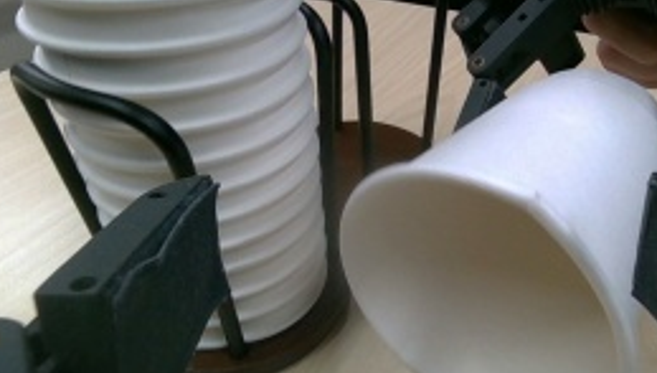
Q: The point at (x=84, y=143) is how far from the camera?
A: 18 cm.
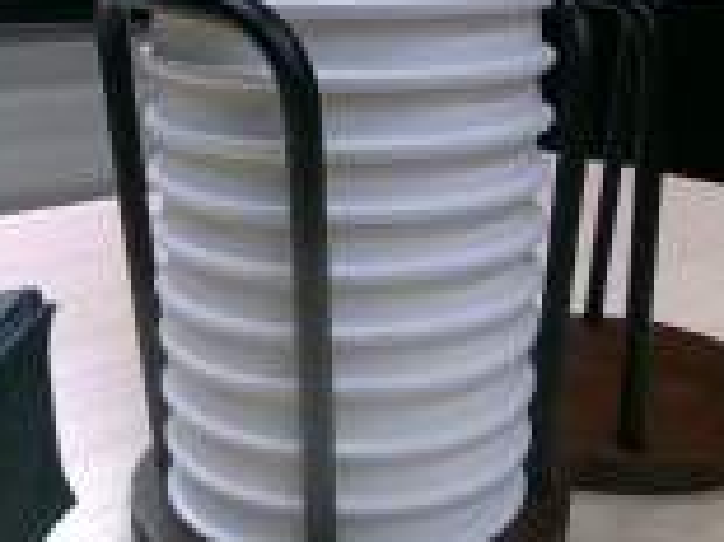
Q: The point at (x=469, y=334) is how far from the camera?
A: 20 cm.
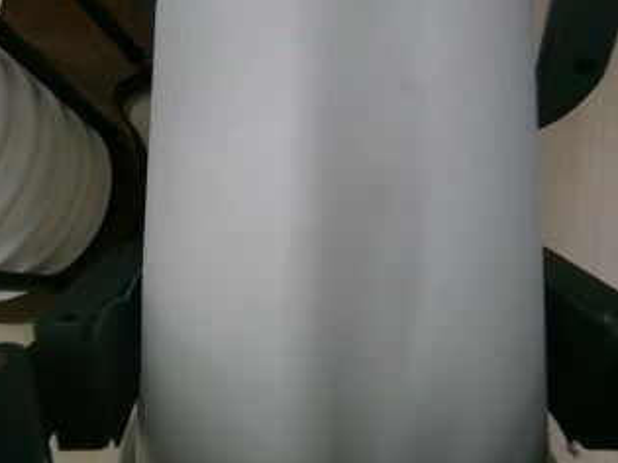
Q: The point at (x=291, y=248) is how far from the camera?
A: 5 cm.
